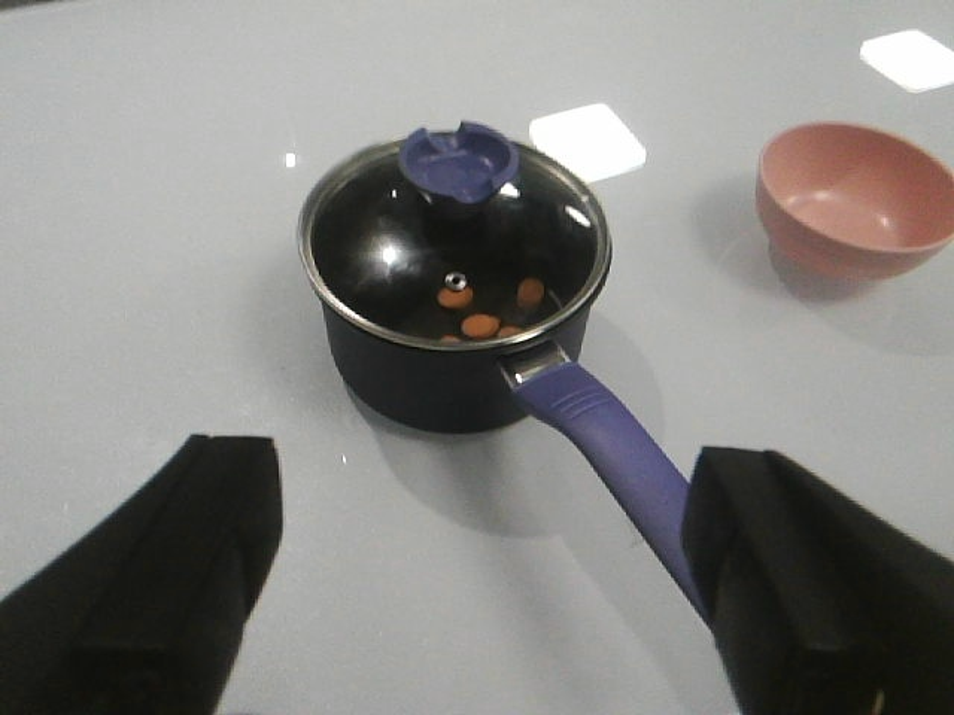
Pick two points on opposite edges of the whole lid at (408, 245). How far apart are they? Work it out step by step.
Real size ≈ 16.5 cm
Edges: (305, 262), (601, 215)
Apparent size = √((601 - 305)² + (262 - 215)²) = 300 px
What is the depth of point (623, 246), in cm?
53.2
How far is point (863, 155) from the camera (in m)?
0.534
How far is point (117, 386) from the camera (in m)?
0.442
